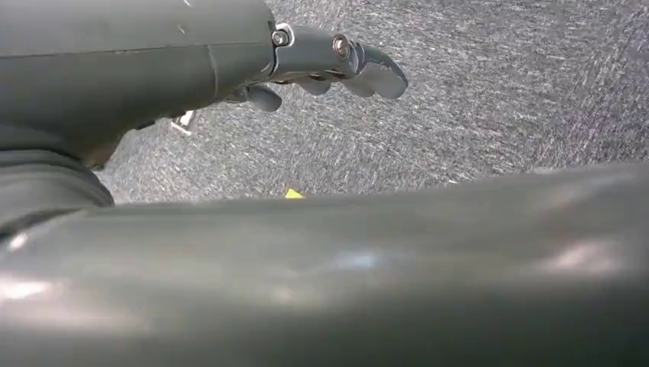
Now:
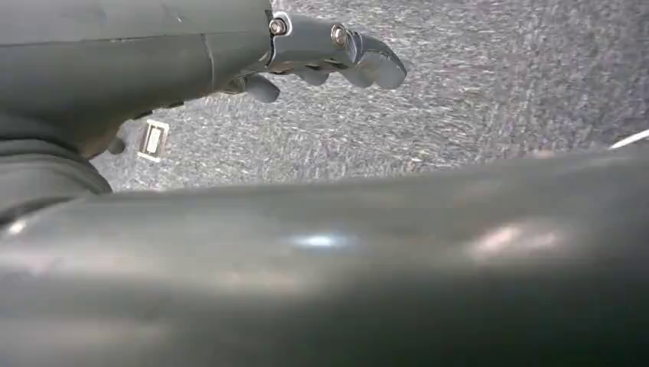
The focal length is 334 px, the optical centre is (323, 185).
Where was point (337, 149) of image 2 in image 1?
[371, 155]
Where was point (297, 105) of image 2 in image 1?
[337, 103]
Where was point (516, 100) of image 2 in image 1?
[577, 137]
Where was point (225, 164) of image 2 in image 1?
[254, 149]
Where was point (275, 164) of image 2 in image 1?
[305, 159]
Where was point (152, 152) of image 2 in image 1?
[185, 125]
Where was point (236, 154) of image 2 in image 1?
[266, 141]
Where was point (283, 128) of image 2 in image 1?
[319, 124]
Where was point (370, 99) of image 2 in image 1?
[415, 109]
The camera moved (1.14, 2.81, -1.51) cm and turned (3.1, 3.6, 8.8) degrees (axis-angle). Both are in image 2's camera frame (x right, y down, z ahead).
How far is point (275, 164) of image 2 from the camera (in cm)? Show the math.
Same point in image 1: (305, 159)
Lens distortion: small
With the camera's turn undone = (305, 159) rotated by (-3.1, -3.6, -8.8) degrees = (282, 182)
Shift in y = 182 - 164 = 18 px
Pixels from centre = 182 - 185 = -3 px
Depth = (focal length * move down - pixels from centre * move ahead) / shift = (334 * 2.81 - (-3) * (-1.51)) / 18 = (938.54 - 4.53) / 18 = 934.01 / 18 = 51.9 cm
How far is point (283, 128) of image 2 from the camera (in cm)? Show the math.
Same point in image 1: (319, 124)
Lens distortion: small
With the camera's turn undone = (319, 124) rotated by (-3.1, -3.6, -8.8) degrees = (290, 145)
Shift in y = 145 - 128 = 17 px
Pixels from centre = 145 - 185 = -40 px
Depth = (focal length * move down - pixels from centre * move ahead) / shift = (334 * 2.81 - (-40) * (-1.51)) / 17 = (938.54 - 60.4) / 17 = 878.14 / 17 = 51.7 cm
